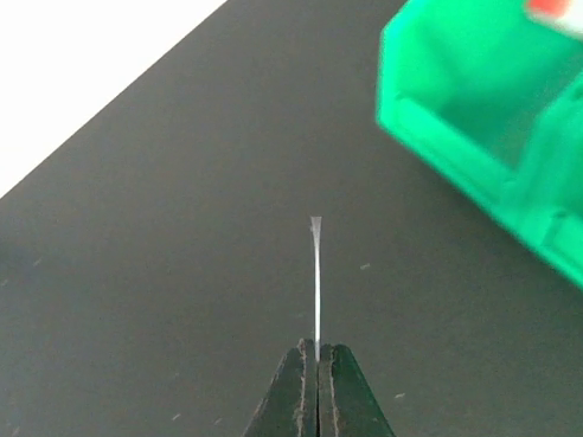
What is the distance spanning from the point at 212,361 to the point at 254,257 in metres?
0.09

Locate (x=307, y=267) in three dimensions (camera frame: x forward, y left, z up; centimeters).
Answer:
(34.0, -1.2, -3.5)

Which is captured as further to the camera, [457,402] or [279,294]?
[279,294]

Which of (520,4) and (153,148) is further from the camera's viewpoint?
(153,148)

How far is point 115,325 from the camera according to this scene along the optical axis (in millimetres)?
462

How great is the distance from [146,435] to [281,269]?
0.18 m

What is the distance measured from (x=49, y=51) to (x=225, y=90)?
27.2 centimetres

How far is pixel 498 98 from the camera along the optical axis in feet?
0.94

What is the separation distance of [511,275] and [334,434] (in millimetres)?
220

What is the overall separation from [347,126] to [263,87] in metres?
0.12

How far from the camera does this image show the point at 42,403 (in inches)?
19.51

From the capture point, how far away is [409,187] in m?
0.31

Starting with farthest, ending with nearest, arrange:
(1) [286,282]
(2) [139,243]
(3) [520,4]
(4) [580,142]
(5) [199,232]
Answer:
1. (2) [139,243]
2. (5) [199,232]
3. (1) [286,282]
4. (3) [520,4]
5. (4) [580,142]

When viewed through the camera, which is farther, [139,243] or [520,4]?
[139,243]

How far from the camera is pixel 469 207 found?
0.28 metres

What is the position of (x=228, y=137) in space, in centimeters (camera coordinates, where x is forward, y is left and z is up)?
(45.0, 6.1, 7.8)

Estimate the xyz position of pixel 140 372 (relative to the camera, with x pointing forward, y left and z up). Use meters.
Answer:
(0.416, 0.134, -0.137)

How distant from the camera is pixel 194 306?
1.314 feet

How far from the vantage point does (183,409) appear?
1.214ft

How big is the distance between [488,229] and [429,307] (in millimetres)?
58

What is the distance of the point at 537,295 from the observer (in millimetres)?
241

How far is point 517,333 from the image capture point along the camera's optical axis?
0.24 metres

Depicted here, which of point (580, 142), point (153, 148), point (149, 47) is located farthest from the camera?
point (149, 47)
